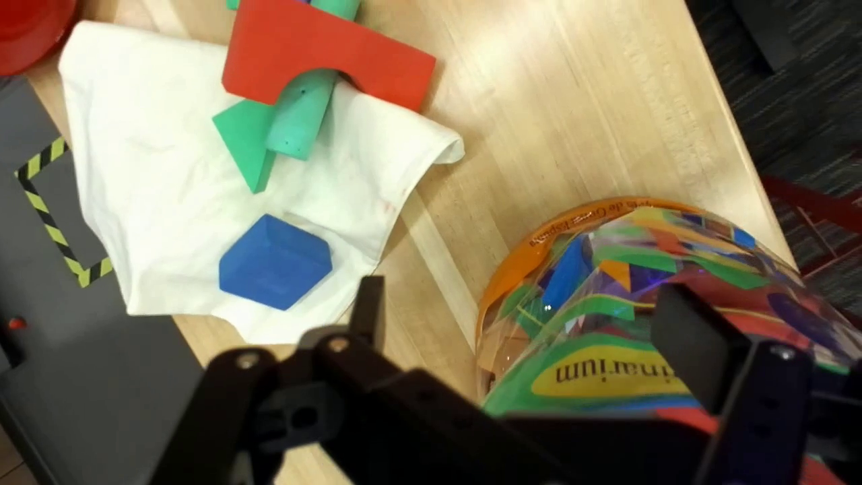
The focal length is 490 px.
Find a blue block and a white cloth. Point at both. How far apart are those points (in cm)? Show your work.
Blue block: at (275, 261), depth ≈ 44.6 cm
White cloth: at (155, 168), depth ≈ 46.4 cm
Gap across the image ≈ 14.6 cm
Depth gap = 46.4 - 44.6 = 1.8 cm
Total distance = √(gap across the image² + depth gap²) = √(14.6² + 1.8²) = 14.7 cm
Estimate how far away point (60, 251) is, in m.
1.91
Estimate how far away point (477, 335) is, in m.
0.47
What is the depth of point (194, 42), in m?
0.46
